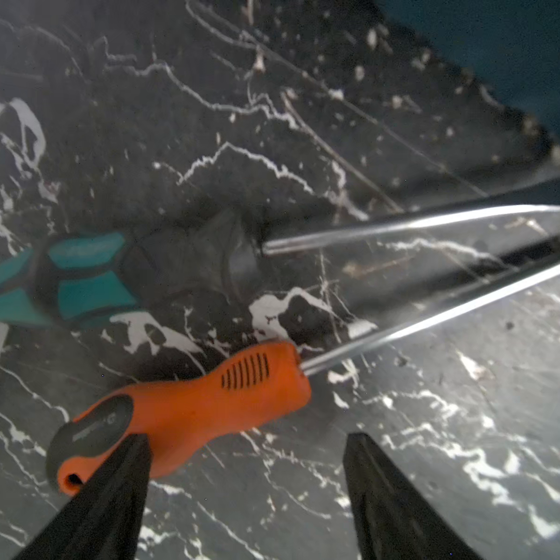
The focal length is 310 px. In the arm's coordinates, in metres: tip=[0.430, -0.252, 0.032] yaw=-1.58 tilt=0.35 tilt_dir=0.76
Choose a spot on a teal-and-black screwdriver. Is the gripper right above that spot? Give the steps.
Teal-and-black screwdriver: at (83, 281)
Spot straight below the gripper: (263, 409)
Gap right in the image ≈ -0.045 m
Gap up in the image ≈ 0.050 m
Image right, in the arm's axes = (cos(yaw), sin(yaw)) = (cos(-1.58), sin(-1.58)) = (-0.009, -1.000)
Image up, in the arm's axes = (-sin(yaw), cos(yaw)) = (1.000, -0.009)
Move = gap right × image right + gap up × image up = -0.045 × (-0.009, -1.000) + 0.050 × (1.000, -0.009) = (0.050, 0.045) m
Goal = tip + move = (0.430, -0.252) + (0.050, 0.045) = (0.480, -0.207) m
Distance to move = √(0.050² + 0.045²) = 0.067 m
Lined up (within 0.02 m)? 0.067 ≥ 0.02, so no
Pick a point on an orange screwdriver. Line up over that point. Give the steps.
Orange screwdriver: at (199, 412)
Spot straight below the gripper: (263, 409)
Gap right in the image ≈ -0.016 m
Gap up in the image ≈ 0.011 m
Image right, in the arm's axes = (cos(yaw), sin(yaw)) = (cos(-1.58), sin(-1.58)) = (-0.009, -1.000)
Image up, in the arm's axes = (-sin(yaw), cos(yaw)) = (1.000, -0.009)
Move = gap right × image right + gap up × image up = -0.016 × (-0.009, -1.000) + 0.011 × (1.000, -0.009) = (0.011, 0.016) m
Goal = tip + move = (0.430, -0.252) + (0.011, 0.016) = (0.441, -0.236) m
Distance to move = √(0.011² + 0.016²) = 0.019 m
Lined up already (within 0.02 m)? 0.019 < 0.02, so yes
